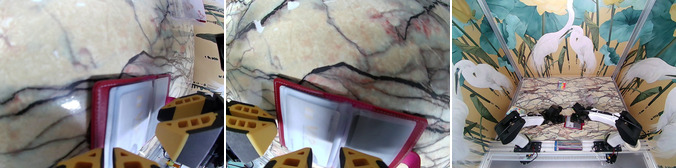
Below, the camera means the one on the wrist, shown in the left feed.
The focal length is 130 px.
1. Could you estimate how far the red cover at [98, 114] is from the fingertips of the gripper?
Approx. 3.0 centimetres.
